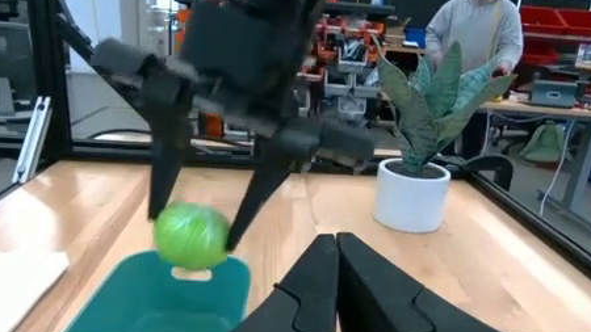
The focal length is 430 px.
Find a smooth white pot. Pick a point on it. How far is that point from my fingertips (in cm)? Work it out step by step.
Where the fingertips would meet: at (333, 250), depth ≈ 10.9 cm
Smooth white pot: at (409, 196), depth ≈ 55.8 cm
Forward = object depth − fingertip depth = 55.8 − 10.9 = 44.9 cm
Right of the fingertips ≈ 14.3 cm
Down from the fingertips ≈ 0.5 cm
Distance = √(forward² + right² + down²) = √(44.9² + 14.3² + 0.5²) = 47.1 cm
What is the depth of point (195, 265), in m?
0.270
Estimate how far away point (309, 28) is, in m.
0.251
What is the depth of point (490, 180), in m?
0.757
